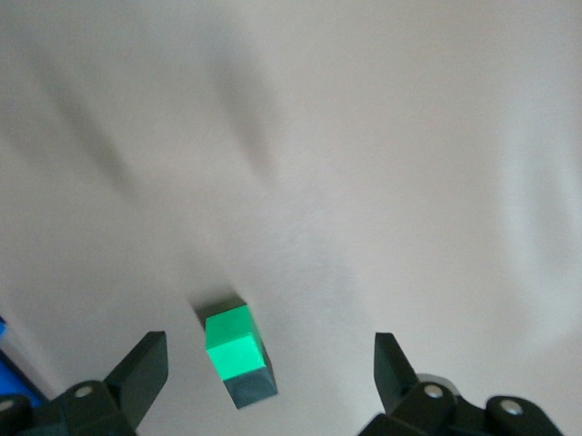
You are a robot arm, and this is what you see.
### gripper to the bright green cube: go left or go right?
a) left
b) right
a) left

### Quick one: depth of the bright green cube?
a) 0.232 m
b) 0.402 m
a) 0.232 m

